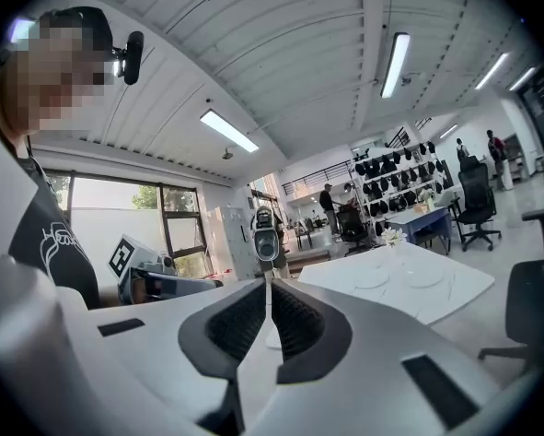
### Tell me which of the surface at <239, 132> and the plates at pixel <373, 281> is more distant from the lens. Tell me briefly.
The surface at <239, 132>.

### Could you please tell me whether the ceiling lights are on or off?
The ceiling lights are on.

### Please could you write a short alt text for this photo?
A wide-angle view past a gripper's dark jaws shows a bright workshop with a white table, office chairs, shelves of dark items and several people.

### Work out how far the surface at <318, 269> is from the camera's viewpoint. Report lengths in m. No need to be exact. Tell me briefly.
Looks like 0.8 meters.

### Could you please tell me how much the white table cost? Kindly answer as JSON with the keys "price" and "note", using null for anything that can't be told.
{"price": null, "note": "The photo doesn't show what the white table cost."}

